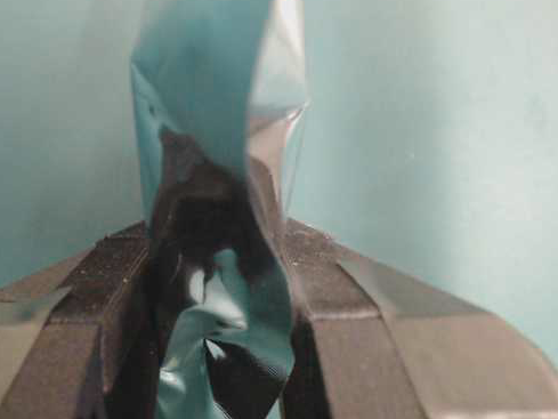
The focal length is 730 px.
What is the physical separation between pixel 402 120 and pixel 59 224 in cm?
9.4

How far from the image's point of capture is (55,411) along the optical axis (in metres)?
0.069

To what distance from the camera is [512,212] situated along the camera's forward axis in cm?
19.1

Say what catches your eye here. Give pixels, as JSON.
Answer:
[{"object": "bag", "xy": [216, 101]}]

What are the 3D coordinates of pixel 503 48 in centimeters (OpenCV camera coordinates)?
(6.3, -4.5, 20.6)

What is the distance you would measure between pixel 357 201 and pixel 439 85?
0.134 ft

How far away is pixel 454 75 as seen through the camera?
0.202m

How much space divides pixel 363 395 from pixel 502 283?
0.401 feet

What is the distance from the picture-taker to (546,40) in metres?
0.210

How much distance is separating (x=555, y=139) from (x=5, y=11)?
0.510ft

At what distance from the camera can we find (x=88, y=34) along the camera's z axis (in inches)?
7.81

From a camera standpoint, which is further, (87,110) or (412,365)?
(87,110)

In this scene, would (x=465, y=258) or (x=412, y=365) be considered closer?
(x=412, y=365)

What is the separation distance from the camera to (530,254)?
0.618ft

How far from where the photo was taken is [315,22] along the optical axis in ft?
0.656

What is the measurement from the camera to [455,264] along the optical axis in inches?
7.33

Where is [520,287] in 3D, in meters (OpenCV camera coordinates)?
(0.060, 0.019, 0.185)
